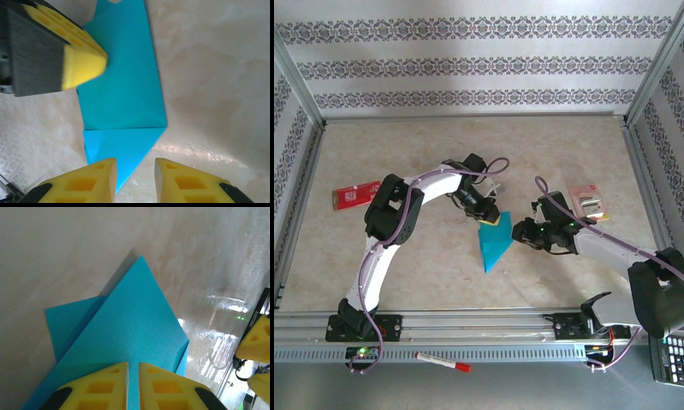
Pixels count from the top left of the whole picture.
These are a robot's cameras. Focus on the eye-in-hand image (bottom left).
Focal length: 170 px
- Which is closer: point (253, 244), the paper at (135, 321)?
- The paper at (135, 321).
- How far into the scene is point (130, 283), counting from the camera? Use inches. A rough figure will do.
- 3 inches.
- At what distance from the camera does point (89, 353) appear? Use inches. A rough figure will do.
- 3 inches.
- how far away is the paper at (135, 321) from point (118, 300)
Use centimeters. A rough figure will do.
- 2 centimeters.
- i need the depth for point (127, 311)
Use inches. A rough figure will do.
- 3 inches.
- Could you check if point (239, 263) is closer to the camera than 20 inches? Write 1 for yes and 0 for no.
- 1
